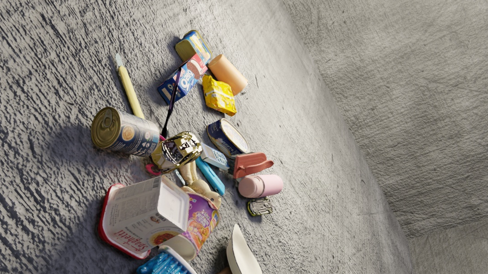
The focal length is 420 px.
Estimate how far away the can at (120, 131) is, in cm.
78.2
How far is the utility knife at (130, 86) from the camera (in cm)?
89.5
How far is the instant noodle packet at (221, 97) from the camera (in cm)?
123.7
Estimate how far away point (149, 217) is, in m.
0.65
